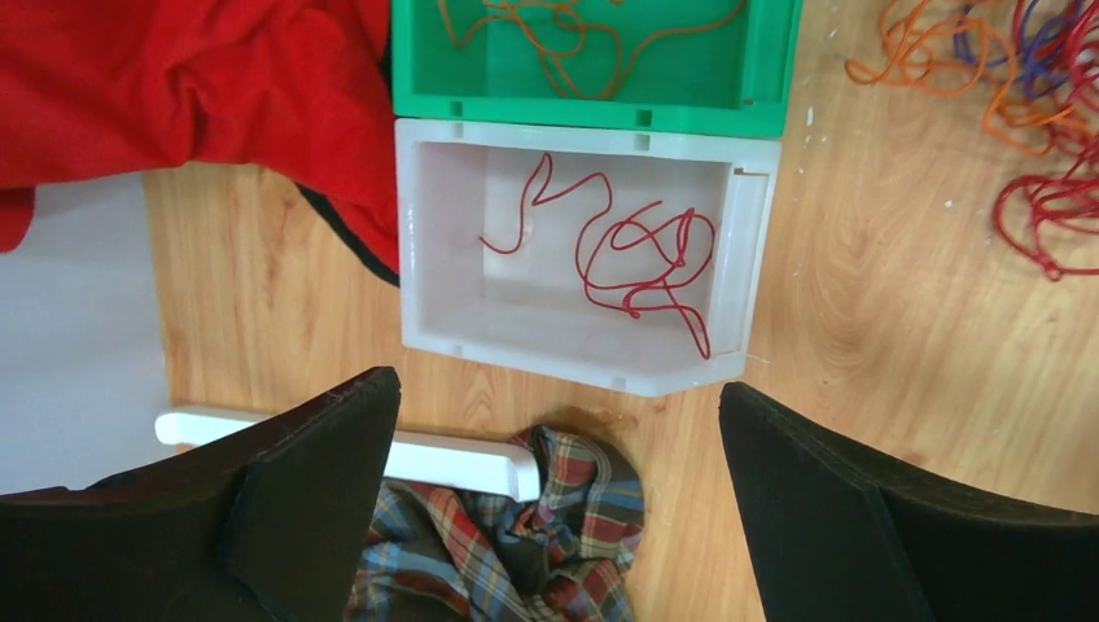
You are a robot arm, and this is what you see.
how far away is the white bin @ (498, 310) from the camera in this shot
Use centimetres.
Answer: It's about 34.9 centimetres away.
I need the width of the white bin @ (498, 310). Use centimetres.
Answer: Roughly 11.7 centimetres.
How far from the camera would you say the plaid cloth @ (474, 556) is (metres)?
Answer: 0.366 metres from the camera.
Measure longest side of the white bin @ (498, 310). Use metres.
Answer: It's about 0.182 metres long.
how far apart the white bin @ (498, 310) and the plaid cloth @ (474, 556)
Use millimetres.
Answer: roughly 163 millimetres
